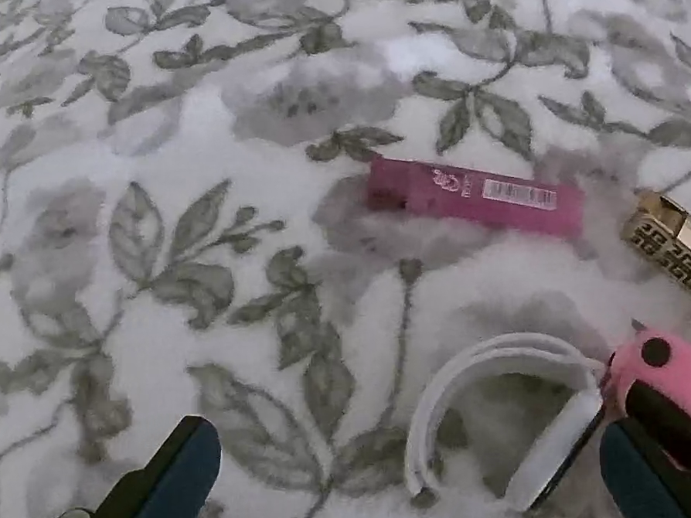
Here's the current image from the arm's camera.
Since the gold box @ (680, 253) won't move, the white smartwatch must go to the right in the image to meet it.
Measured against the magenta tube, the gold box @ (680, 253) falls to the right in the image.
Looking at the image, the gold box @ (680, 253) is positioned relative to the white smartwatch in this vertical direction: up.
The way the white smartwatch must go, vertically in the frame, to land at the magenta tube is up.
